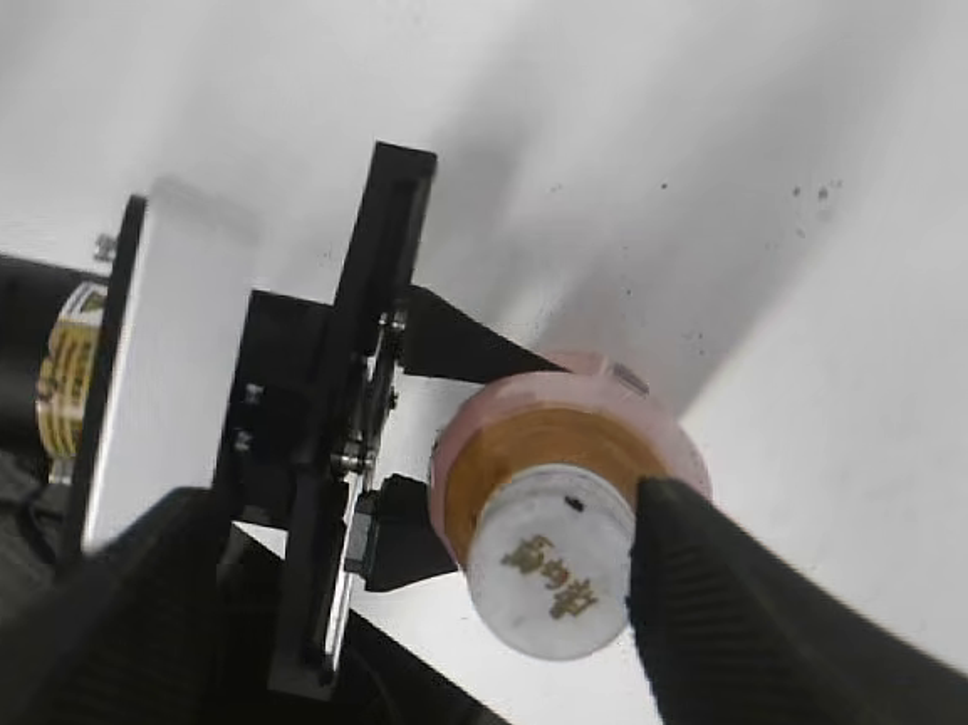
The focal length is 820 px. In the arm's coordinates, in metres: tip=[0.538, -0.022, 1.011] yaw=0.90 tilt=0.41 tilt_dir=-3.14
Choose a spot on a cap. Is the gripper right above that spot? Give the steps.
Cap: at (552, 569)
Going straight down, the gripper lands at: (485, 470)
Error right in the image ≈ 0.016 m
Error up in the image ≈ -0.008 m
Image right, in the arm's axes = (cos(yaw), sin(yaw)) = (cos(0.90), sin(0.90)) = (0.622, 0.783)
Image up, in the arm's axes = (-sin(yaw), cos(yaw)) = (-0.783, 0.622)
Move = error right * image right + error up * image up = 0.016 * (0.622, 0.783) + (-0.008) * (-0.783, 0.622) = (0.016, 0.008) m
New position = tip + move = (0.538, -0.022) + (0.016, 0.008) = (0.554, -0.014) m
Distance to move = sqrt(0.016^2 + 0.008^2) = 0.018 m
Lined up (within 0.02 m)? 0.018 < 0.02, so yes
